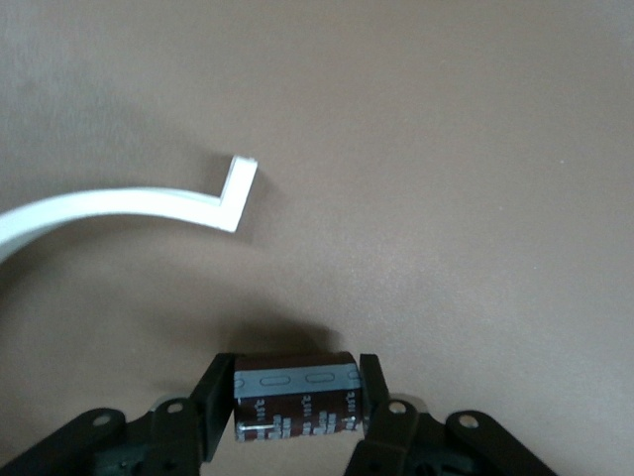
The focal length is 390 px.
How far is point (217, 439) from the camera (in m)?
0.132
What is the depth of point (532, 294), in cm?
19.2
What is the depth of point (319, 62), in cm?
15.5
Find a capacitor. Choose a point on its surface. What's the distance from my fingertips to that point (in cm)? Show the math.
Where the fingertips would meet: at (296, 387), depth: about 16.4 cm
Capacitor: at (287, 396), depth: about 12.9 cm
Forward = object depth - fingertip depth = 12.9 - 16.4 = -3.5 cm
Right of the fingertips: about -0.1 cm
Down from the fingertips: about -1.0 cm
Total distance = sqrt(forward^2 + right^2 + down^2) = sqrt((-3.5)^2 + (-0.1)^2 + (-1.0)^2) = 3.6 cm
